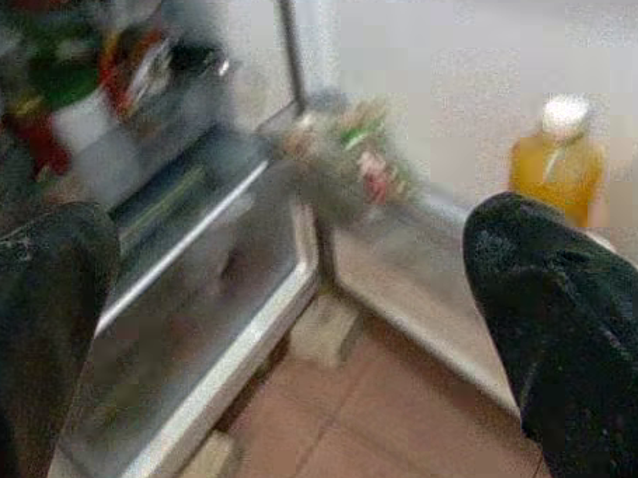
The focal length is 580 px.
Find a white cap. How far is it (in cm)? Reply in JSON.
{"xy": [564, 119], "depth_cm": 40.4}
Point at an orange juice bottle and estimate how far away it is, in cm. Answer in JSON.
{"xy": [557, 163], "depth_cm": 42.0}
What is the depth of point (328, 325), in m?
0.971
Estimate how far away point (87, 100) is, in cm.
70.3
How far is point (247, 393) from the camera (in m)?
0.961
